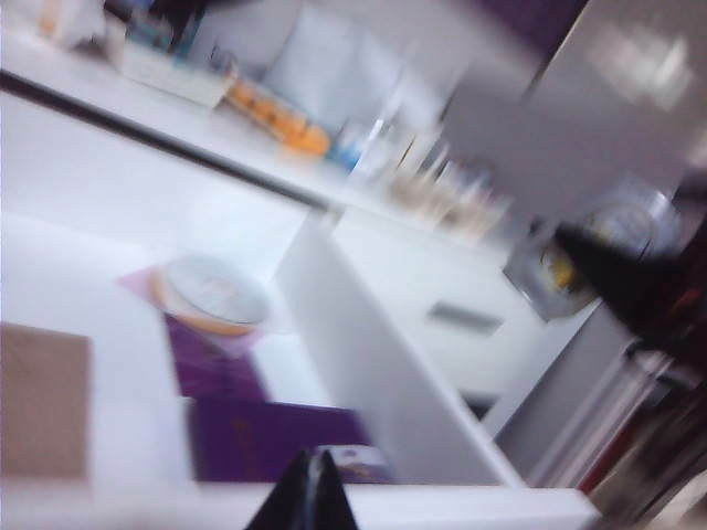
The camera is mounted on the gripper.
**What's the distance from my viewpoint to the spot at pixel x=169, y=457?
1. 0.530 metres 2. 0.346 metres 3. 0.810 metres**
2

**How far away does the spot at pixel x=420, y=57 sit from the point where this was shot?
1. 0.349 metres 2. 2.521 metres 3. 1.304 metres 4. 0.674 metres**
3

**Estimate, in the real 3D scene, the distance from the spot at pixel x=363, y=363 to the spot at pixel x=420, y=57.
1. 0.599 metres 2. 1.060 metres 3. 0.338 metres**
2

